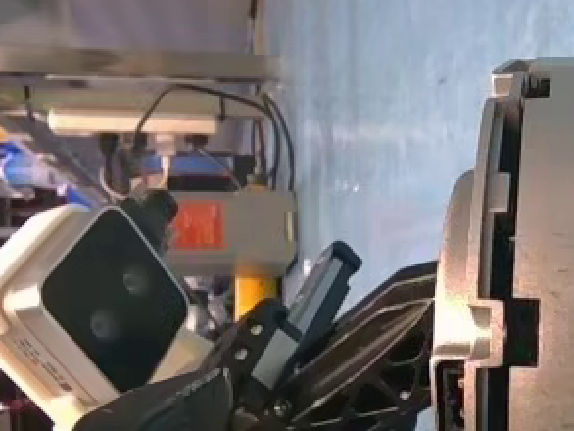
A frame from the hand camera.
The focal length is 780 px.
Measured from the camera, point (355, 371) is 16 cm away.
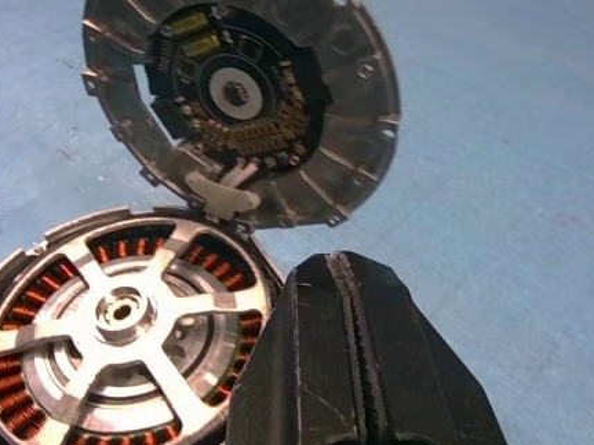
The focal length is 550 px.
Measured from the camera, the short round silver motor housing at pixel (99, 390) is 14 cm away.
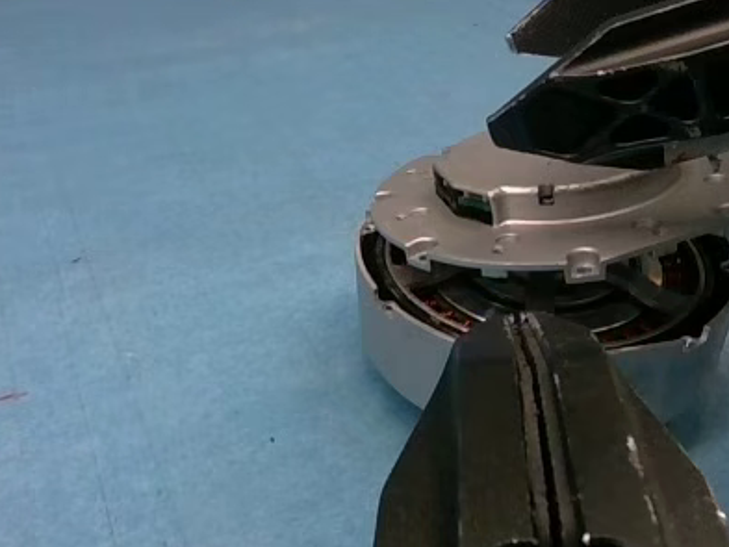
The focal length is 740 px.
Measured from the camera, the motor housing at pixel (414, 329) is 16 cm away.
